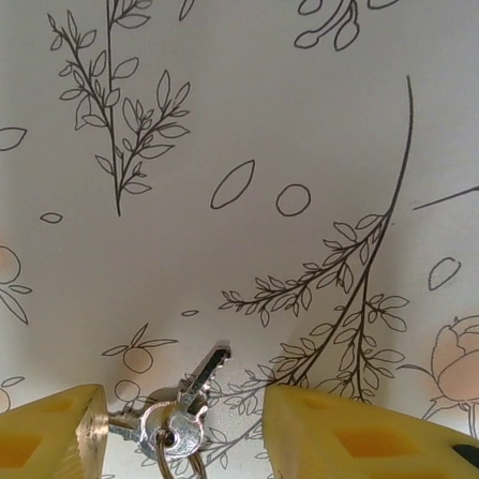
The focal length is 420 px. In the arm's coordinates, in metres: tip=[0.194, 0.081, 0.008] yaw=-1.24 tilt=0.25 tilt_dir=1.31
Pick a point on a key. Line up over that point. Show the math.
Key: pixel (198, 378)
Going straight down, the gripper lands at: (187, 401)
Offset right in the picture ≈ 0.002 m
Offset up in the picture ≈ 0.007 m
Picture right, in the arm's axes = (cos(yaw), sin(yaw)) = (cos(-1.24), sin(-1.24)) = (0.325, -0.946)
Picture up, in the arm's axes = (-sin(yaw), cos(yaw)) = (0.946, 0.325)
Move = offset right × picture right + offset up × picture up = 0.002 × (0.325, -0.946) + 0.007 × (0.946, 0.325) = (0.007, 0.000) m
New position = tip + move = (0.194, 0.081) + (0.007, 0.000) = (0.201, 0.081) m
Length of the move = √(0.007² + 0.000²) = 0.007 m
Lined up before moving (within 0.02 m)? 0.007 < 0.02, so yes
